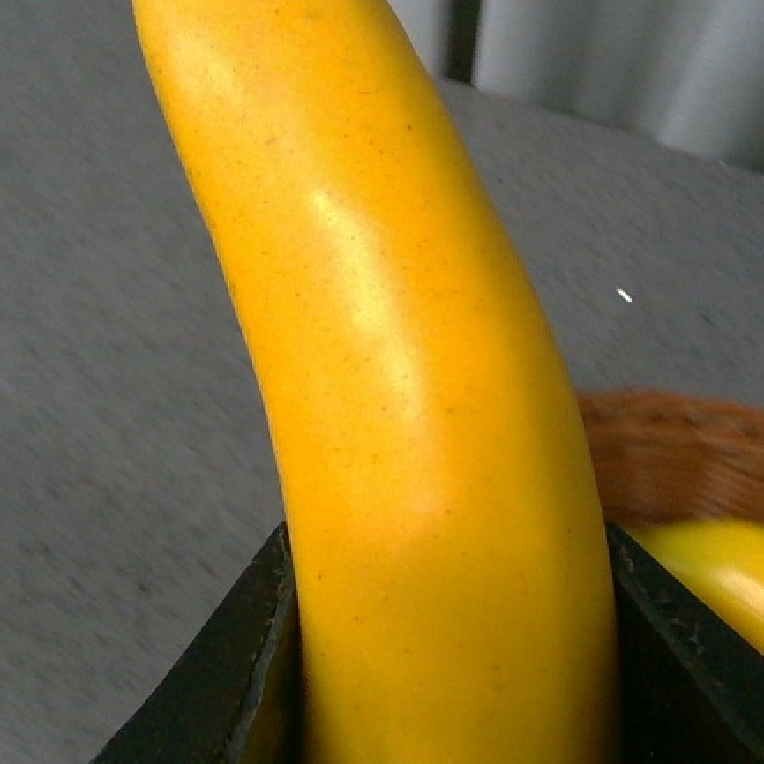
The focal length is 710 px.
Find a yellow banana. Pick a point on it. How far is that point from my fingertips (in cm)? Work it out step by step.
Where the fingertips would meet: at (412, 536), depth: about 10.0 cm
Yellow banana: at (390, 408), depth: about 7.4 cm
Forward = object depth - fingertip depth = 7.4 - 10.0 = -2.6 cm
Right of the fingertips: about -0.4 cm
Down from the fingertips: about -1.9 cm
Distance = sqrt(forward^2 + right^2 + down^2) = sqrt((-2.6)^2 + (-0.4)^2 + (-1.9)^2) = 3.2 cm
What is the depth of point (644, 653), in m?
0.08
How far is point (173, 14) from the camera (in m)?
0.09
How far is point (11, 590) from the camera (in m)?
0.27
